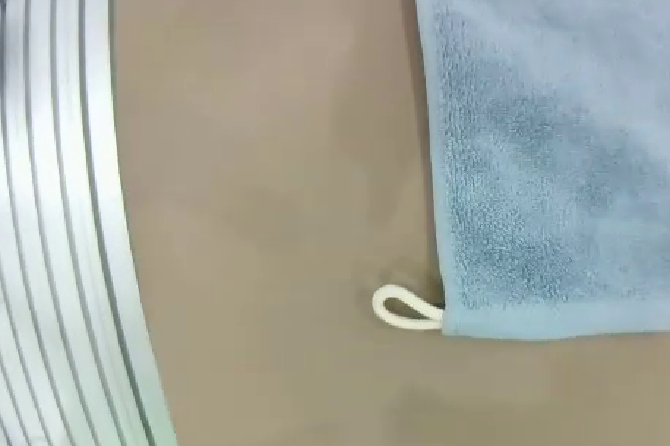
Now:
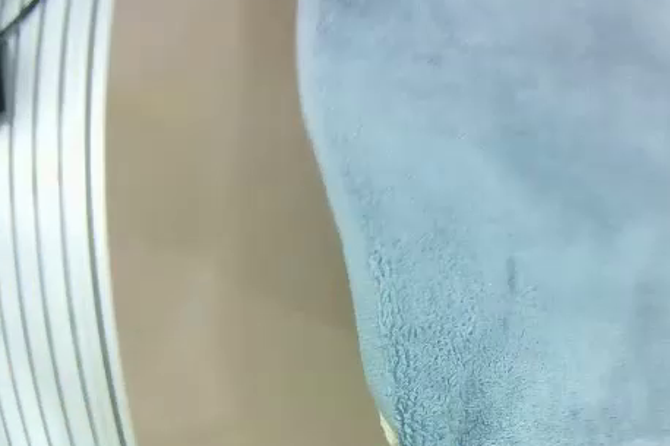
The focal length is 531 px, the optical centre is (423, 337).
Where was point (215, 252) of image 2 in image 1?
[233, 158]
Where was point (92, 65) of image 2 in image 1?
[83, 25]
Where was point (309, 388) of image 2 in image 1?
[335, 283]
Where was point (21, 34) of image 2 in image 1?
[7, 6]
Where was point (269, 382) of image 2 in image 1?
[294, 282]
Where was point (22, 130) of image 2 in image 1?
[15, 101]
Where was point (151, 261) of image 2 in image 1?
[168, 175]
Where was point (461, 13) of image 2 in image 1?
out of view
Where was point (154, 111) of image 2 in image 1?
[164, 34]
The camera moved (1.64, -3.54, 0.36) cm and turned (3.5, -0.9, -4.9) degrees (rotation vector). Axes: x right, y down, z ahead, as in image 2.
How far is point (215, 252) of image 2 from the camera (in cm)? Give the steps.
Same point in image 1: (233, 158)
Lens distortion: too large to triangulate
Estimated depth ≈ 21.6 cm
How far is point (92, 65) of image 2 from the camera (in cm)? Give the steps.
Same point in image 1: (83, 25)
Lens distortion: too large to triangulate
Estimated depth ≈ 31.4 cm
